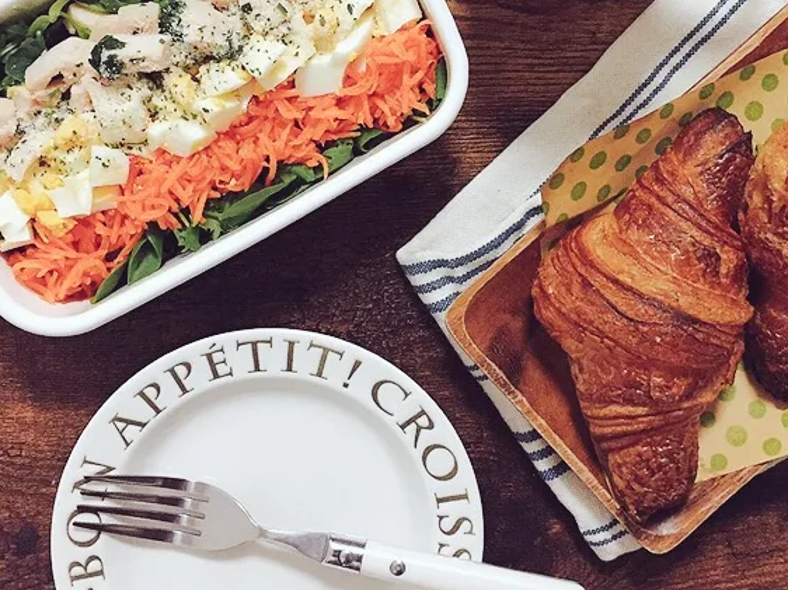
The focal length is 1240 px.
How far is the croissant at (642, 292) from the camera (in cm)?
42.5
